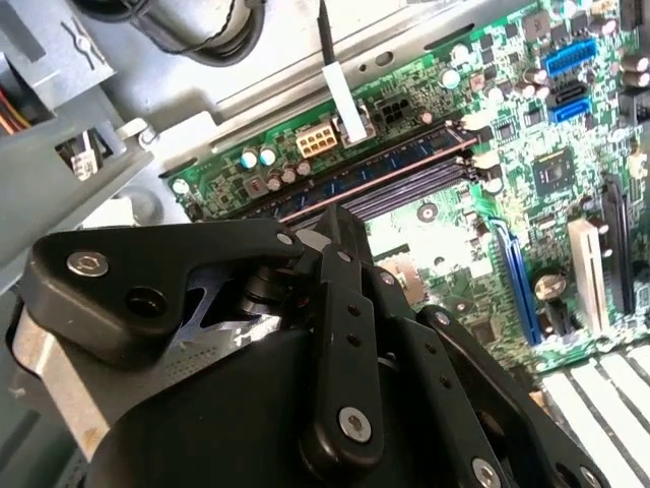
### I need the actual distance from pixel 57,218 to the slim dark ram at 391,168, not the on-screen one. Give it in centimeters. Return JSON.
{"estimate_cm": 13.6}

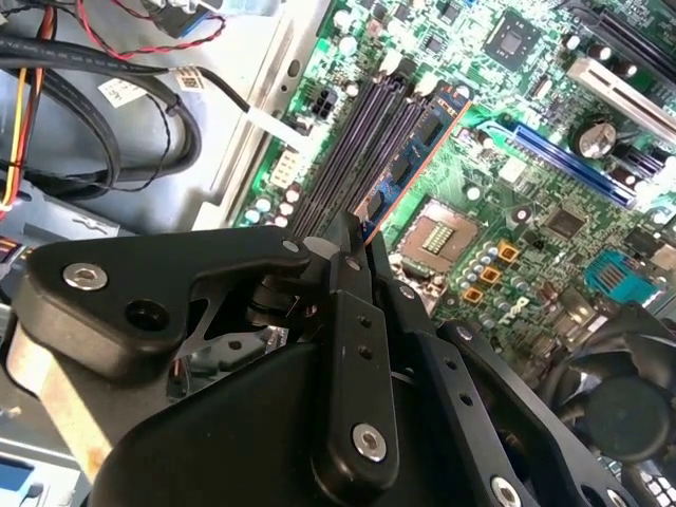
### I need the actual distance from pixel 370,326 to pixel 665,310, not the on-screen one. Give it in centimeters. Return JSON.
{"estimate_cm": 24.7}

